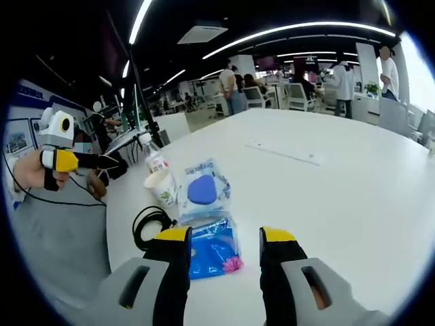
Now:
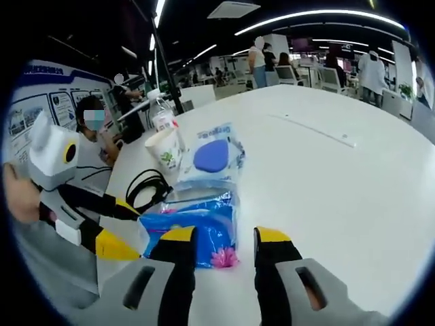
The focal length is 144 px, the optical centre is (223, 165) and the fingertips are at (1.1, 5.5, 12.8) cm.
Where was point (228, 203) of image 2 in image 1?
[225, 226]
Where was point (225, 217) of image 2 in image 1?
[227, 237]
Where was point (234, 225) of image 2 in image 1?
[235, 241]
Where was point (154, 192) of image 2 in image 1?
[160, 226]
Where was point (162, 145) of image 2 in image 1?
[161, 186]
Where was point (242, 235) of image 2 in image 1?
[242, 248]
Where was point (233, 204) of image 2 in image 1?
[230, 226]
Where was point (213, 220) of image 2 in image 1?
[217, 240]
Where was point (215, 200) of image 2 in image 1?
[215, 225]
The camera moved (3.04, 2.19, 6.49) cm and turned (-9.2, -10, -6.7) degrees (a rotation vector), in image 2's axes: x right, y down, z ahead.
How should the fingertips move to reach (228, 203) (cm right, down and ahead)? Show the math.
In image 1: (225, 226)
Lens distortion: small
With the camera's turn undone = (225, 226) rotated by (9.2, 10, 6.7) degrees = (244, 202)
Parallax in x = 244 - 228 = 16 px
Pixels from centre = 244 - 223 = 21 px
Depth = (focal length × move right - pixels from centre × move ahead) / parallax = (144 × 3.04 - 21 × 6.49) / 16 = (437.76 - 136.29) / 16 = 301.47 / 16 = 18.8 cm
Right of the camera = (x - centre x) × depth / focal length = (228 - 223) × 18.8 / 144 = 0.7 cm
Down from the camera = (y - centre y) × depth / focal length = (203 - 165) × 18.8 / 144 = 5.0 cm
From the fingertips = (right, down, depth) - fingertips = (0.7, 5.0, 18.8) - (1.1, 5.5, 12.8) = (-0.4, -0.5, 6.0) cm
If I closed now, would that point be between the fingertips? no
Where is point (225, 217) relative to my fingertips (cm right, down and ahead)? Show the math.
In image 1: (227, 237)
Lens distortion: small
With the camera's turn undone = (227, 237) rotated by (9.2, 10, 6.7) degrees = (245, 212)
Parallax in x = 245 - 225 = 20 px
Pixels from centre = 245 - 223 = 22 px
Depth = (focal length × move right - pixels from centre × move ahead) / parallax = (144 × 3.04 - 22 × 6.49) / 20 = (437.76 - 142.78) / 20 = 294.98 / 20 = 14.7 cm
Right of the camera ≈ 0.2 cm
Down from the camera ≈ 5.7 cm
From the fingertips = (right, down, depth) - fingertips = (0.2, 5.7, 14.7) - (1.1, 5.5, 12.8) = (-0.9, 0.2, 1.9) cm
If I closed now, would that point be between the fingertips? no
